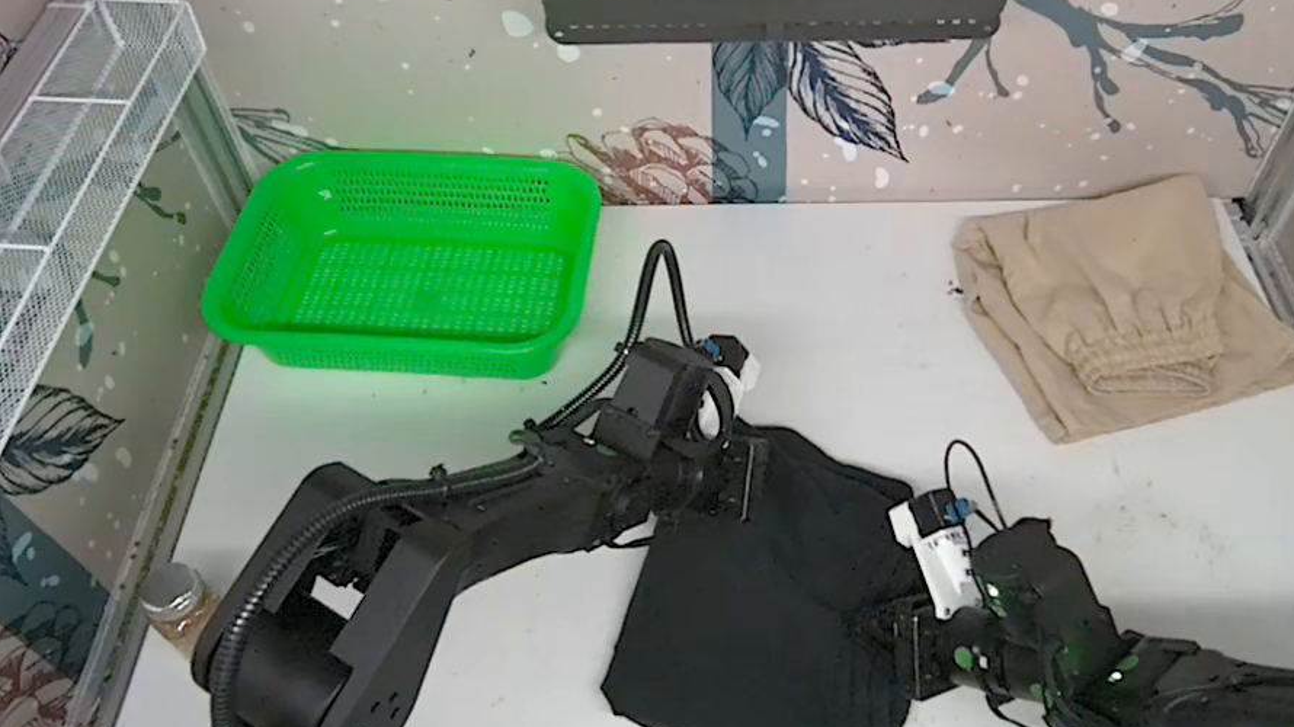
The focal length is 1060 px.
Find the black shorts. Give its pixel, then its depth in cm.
(768, 643), 87.9 cm
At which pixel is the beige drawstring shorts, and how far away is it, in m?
(1107, 307), 1.077 m
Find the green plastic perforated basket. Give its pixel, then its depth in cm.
(387, 263), 119.0 cm
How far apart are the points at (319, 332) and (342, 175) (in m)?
0.177
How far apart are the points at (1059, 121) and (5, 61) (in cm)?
102.0
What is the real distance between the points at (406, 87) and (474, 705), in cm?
63.6
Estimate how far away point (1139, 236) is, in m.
1.143
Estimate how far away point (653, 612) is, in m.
0.904
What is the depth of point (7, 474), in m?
0.855
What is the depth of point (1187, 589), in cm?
95.0
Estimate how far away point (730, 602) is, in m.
0.885
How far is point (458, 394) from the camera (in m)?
1.081
